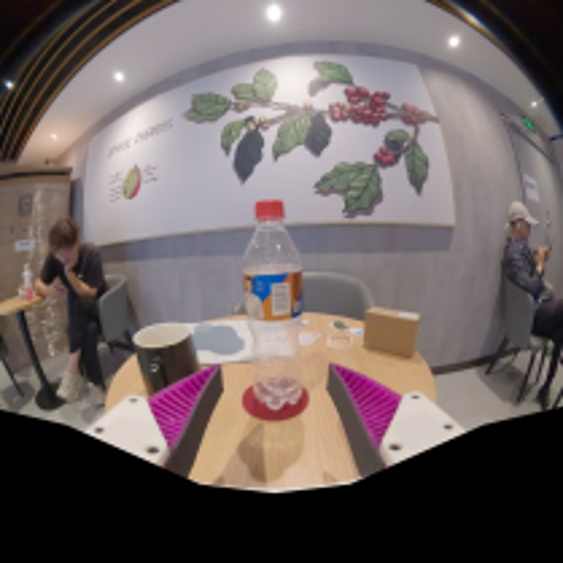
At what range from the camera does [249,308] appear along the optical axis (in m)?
0.240

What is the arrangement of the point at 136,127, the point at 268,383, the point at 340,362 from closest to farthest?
1. the point at 268,383
2. the point at 340,362
3. the point at 136,127

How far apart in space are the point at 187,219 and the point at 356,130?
46.28 inches

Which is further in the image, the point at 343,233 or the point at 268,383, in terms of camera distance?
the point at 343,233

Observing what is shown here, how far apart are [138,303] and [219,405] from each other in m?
1.783

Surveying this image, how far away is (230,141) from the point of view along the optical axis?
122.5cm

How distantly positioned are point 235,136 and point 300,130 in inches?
15.38

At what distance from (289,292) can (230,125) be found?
4.620 ft

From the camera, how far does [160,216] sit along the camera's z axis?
1.435m

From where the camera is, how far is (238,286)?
4.864 ft

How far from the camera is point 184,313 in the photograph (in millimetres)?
1621

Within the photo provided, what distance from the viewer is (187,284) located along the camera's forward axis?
1.556 m

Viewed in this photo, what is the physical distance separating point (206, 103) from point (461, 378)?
8.634 feet

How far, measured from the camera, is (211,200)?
1.339 meters

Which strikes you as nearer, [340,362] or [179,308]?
[340,362]

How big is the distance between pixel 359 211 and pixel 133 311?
1.892 metres

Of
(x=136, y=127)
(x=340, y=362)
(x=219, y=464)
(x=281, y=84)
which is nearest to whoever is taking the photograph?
(x=219, y=464)

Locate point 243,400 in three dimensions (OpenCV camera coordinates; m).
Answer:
(-0.051, 0.164, 0.295)

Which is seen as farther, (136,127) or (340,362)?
(136,127)

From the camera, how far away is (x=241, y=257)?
4.695 ft

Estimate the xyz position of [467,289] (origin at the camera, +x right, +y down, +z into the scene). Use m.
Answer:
(1.240, 0.057, 1.197)

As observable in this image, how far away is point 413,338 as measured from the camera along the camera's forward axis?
359 millimetres

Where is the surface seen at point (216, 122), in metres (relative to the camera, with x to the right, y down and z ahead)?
(-0.403, -1.009, 1.205)
